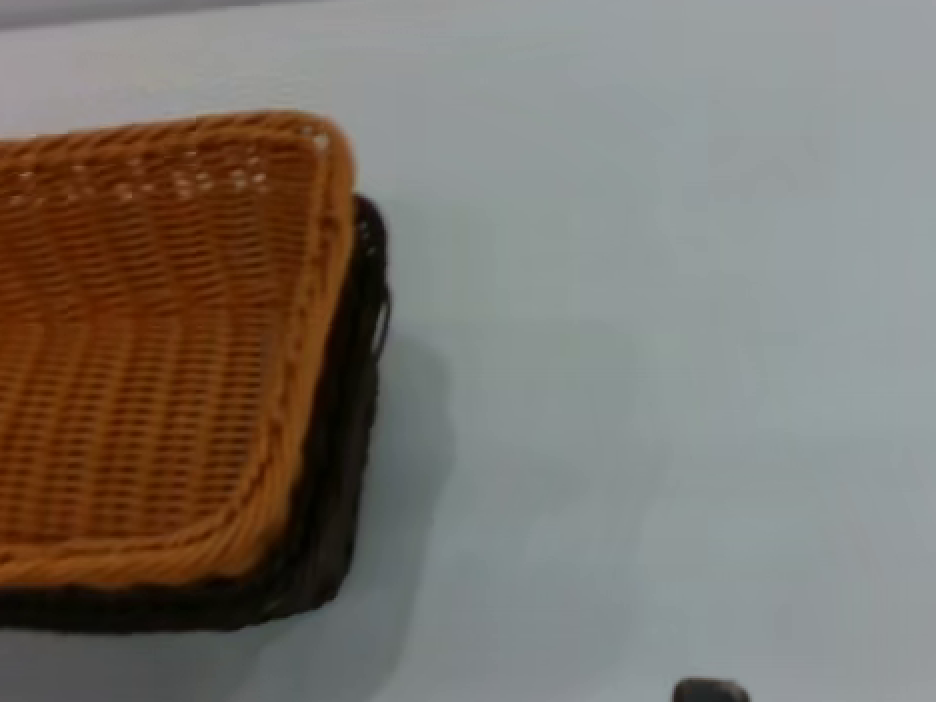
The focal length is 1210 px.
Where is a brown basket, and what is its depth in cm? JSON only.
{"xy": [121, 343], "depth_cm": 57.8}
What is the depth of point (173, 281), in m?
0.571
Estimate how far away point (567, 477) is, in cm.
54.4
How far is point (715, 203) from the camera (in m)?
0.616
